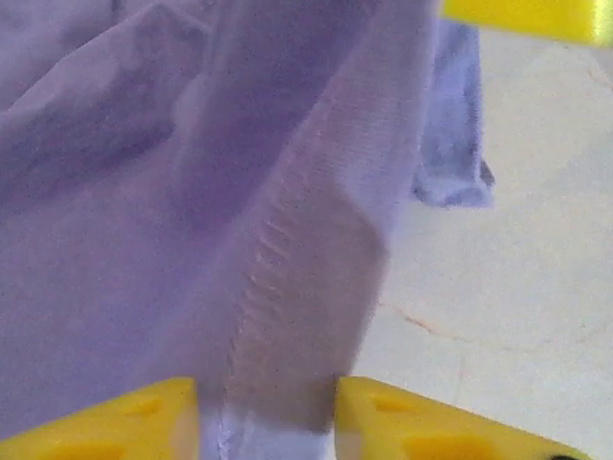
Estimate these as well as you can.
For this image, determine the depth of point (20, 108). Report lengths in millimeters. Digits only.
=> 188
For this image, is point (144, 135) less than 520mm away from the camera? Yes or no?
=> yes
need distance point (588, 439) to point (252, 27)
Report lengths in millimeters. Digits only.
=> 227
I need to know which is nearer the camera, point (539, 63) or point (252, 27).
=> point (252, 27)
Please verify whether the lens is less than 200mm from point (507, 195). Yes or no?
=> no
